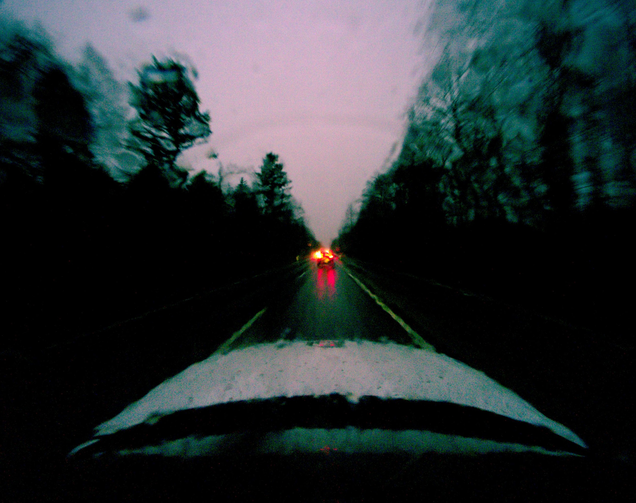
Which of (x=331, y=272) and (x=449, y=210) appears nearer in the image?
(x=449, y=210)

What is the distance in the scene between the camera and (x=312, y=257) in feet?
77.3

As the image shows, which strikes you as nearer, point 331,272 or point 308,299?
point 308,299

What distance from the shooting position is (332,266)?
23.5m

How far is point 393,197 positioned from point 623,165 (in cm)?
2194

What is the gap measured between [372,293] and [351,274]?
307 inches

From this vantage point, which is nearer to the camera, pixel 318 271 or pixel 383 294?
pixel 383 294

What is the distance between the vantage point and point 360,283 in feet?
37.1

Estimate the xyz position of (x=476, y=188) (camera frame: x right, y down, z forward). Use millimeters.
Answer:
(8904, -3531, 13774)

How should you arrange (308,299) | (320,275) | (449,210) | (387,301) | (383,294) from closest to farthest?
1. (387,301)
2. (308,299)
3. (383,294)
4. (449,210)
5. (320,275)

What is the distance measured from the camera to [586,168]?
31.7 ft

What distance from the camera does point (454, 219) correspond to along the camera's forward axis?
1740cm

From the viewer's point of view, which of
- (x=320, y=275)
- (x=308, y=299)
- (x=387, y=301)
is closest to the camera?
(x=387, y=301)

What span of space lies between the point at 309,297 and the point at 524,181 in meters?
11.9

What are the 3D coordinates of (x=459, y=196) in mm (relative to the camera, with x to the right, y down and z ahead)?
(11584, -4511, 20160)

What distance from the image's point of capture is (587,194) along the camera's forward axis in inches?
382

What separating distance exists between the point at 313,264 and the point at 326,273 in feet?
5.28

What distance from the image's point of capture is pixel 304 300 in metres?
7.57

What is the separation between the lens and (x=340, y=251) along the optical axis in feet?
162

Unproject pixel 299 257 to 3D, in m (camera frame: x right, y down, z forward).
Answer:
(-4.68, 1.45, 49.61)

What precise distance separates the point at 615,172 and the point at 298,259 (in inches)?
1729

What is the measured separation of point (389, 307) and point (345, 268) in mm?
14916

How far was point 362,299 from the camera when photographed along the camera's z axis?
7677 mm
